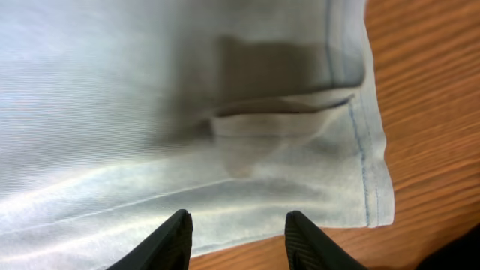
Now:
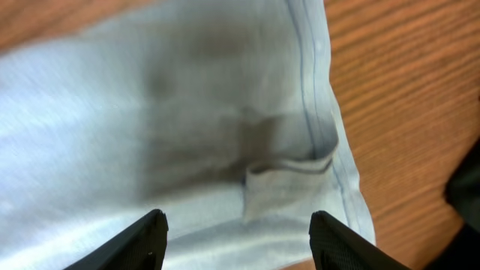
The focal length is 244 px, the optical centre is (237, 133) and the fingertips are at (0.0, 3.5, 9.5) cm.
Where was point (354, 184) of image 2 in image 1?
[378, 152]
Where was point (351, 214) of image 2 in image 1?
[370, 186]
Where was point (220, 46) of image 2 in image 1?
out of view
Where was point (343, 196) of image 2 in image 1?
[363, 164]
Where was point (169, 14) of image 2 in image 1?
out of view
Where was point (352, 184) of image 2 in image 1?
[376, 151]
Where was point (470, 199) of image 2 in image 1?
out of view
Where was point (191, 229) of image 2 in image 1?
[190, 187]
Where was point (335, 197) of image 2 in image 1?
[354, 165]
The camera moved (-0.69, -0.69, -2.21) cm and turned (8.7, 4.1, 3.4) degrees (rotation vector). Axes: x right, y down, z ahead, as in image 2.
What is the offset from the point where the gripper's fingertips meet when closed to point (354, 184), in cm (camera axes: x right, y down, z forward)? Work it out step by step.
Same point in image 1: (378, 152)
Lens distortion: small
Without the rotation = (378, 152) rotated by (-8.7, -4.1, -3.4) degrees = (360, 181)
Disparity in x = 360 - 354 = 6 px, too small to triangulate
Estimated depth ≈ 16.3 cm
Right of the camera = (x - centre x) · depth / focal length = (354 - 237) · 16.3 / 244 = 7.8 cm
Down from the camera = (y - centre y) · depth / focal length = (184 - 133) · 16.3 / 244 = 3.4 cm
Offset = (right, down, depth) - fingertips = (7.8, 3.4, 16.3) - (0.0, 3.5, 9.5) = (7.8, -0.1, 6.8) cm
Between the fingers? no
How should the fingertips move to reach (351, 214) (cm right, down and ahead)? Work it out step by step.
Same point in image 1: (370, 186)
Lens distortion: small
Without the rotation = (370, 186) rotated by (-8.7, -4.1, -3.4) degrees = (357, 216)
Disparity in x = 357 - 351 = 6 px, too small to triangulate
Estimated depth ≈ 17.5 cm
Right of the camera = (x - centre x) · depth / focal length = (351 - 237) · 17.5 / 244 = 8.2 cm
Down from the camera = (y - centre y) · depth / focal length = (214 - 133) · 17.5 / 244 = 5.8 cm
Offset = (right, down, depth) - fingertips = (8.2, 5.8, 17.5) - (0.0, 3.5, 9.5) = (8.2, 2.3, 8.0) cm
Between the fingers? no
